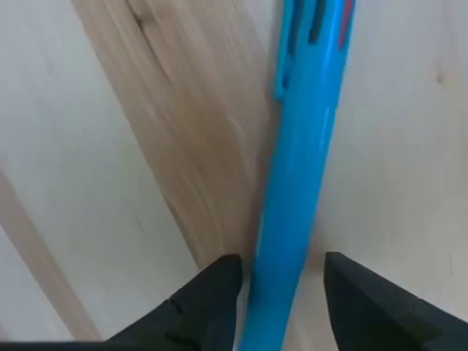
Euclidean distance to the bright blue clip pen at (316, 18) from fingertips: 2.6 inches
